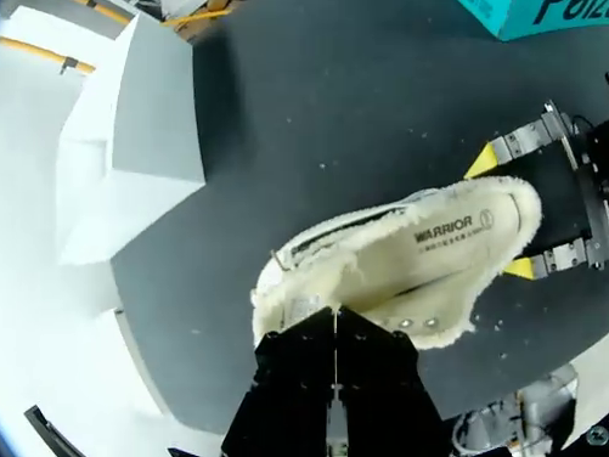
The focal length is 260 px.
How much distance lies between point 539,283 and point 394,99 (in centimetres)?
24.0

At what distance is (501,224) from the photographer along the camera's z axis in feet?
0.547

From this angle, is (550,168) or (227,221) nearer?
(550,168)

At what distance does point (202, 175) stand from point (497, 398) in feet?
1.508

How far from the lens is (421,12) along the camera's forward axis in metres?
0.202

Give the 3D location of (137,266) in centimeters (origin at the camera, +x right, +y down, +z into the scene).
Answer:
(-31.0, 7.2, 40.0)

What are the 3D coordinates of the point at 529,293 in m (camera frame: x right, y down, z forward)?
(0.216, 0.068, 0.173)

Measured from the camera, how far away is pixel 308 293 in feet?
0.603

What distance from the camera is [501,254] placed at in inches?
6.11

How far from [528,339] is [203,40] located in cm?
63.8

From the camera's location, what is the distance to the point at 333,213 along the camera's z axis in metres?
0.252

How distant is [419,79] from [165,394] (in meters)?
0.693

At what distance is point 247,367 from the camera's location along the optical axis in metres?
0.305

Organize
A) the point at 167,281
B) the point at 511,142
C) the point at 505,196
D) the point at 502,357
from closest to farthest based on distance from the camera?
the point at 511,142
the point at 505,196
the point at 502,357
the point at 167,281

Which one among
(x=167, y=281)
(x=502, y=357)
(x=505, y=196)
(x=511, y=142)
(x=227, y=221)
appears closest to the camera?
(x=511, y=142)

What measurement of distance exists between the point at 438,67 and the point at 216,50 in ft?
1.093

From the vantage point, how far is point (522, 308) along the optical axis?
6.93 inches

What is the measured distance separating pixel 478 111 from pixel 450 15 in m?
0.140

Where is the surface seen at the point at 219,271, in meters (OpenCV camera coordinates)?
(-0.109, 0.055, 0.313)

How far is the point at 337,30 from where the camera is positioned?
24.6 centimetres

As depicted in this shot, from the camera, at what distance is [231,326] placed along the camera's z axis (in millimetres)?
310

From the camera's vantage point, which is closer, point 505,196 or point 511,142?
point 511,142

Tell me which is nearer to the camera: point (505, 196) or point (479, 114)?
point (505, 196)
